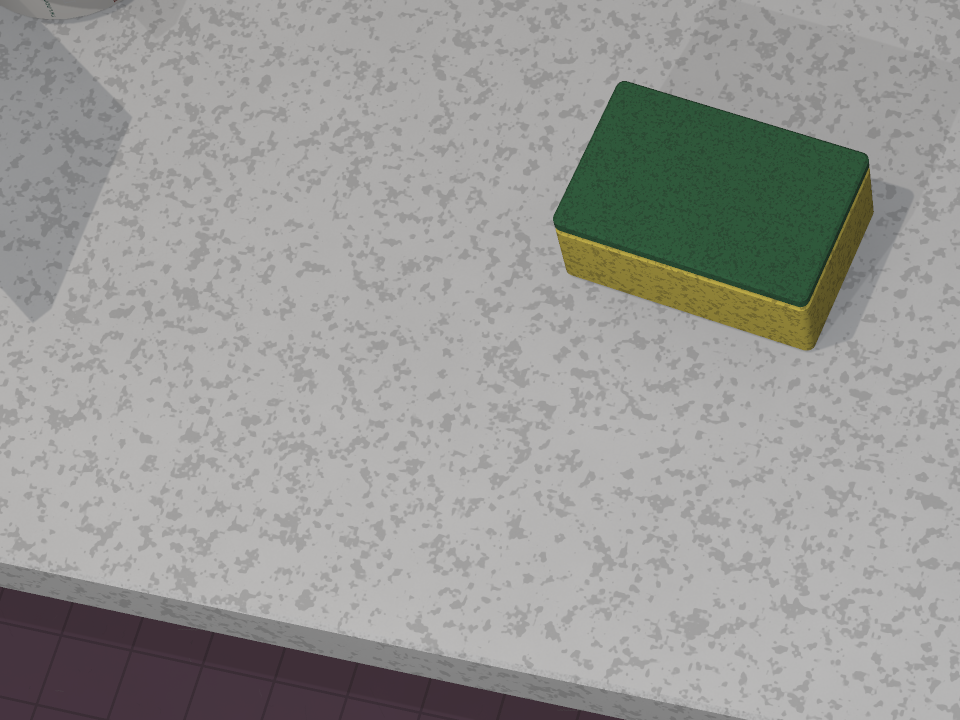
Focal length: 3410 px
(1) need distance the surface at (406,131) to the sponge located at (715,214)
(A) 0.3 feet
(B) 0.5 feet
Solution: (B)
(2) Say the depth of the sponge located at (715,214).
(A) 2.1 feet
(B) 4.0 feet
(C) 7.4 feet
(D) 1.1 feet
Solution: (B)
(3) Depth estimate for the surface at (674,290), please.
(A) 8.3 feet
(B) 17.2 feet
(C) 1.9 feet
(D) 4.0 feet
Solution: (D)
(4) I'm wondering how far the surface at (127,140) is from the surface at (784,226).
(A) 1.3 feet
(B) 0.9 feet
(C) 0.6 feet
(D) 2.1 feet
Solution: (B)
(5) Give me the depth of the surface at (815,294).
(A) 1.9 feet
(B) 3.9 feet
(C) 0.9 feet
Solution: (B)
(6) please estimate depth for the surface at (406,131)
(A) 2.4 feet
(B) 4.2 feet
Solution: (B)
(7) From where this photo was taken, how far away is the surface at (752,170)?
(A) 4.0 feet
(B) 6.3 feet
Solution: (A)
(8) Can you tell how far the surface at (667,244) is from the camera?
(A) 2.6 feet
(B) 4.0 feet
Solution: (B)
